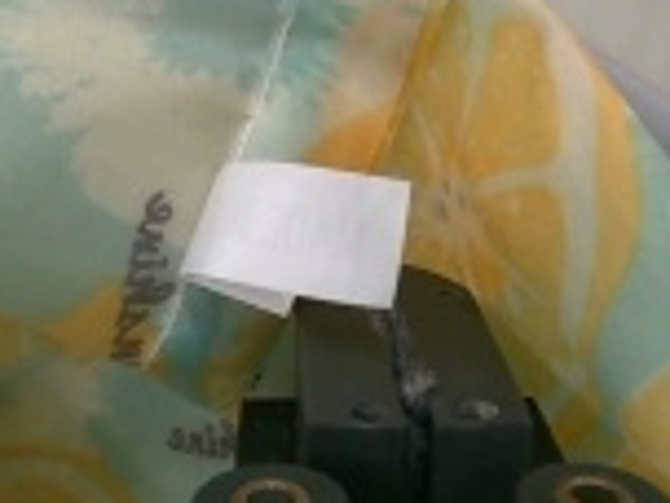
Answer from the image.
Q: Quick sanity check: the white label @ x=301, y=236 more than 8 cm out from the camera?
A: Yes.
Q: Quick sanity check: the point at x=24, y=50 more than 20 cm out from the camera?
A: No.
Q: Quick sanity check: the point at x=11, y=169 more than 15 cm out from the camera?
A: No.
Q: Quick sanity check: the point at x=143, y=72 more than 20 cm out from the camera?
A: No.
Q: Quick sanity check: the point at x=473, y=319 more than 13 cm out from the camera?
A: No.
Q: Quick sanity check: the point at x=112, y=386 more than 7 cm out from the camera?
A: Yes.
